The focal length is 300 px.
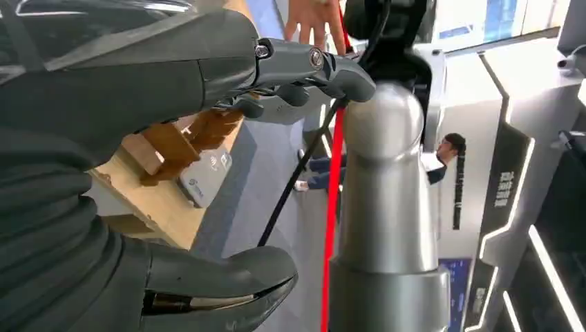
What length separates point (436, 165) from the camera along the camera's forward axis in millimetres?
2169

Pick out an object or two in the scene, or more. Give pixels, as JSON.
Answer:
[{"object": "white sensor", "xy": [206, 179]}]

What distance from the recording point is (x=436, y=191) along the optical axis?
2919 millimetres

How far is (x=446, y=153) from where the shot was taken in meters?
2.212
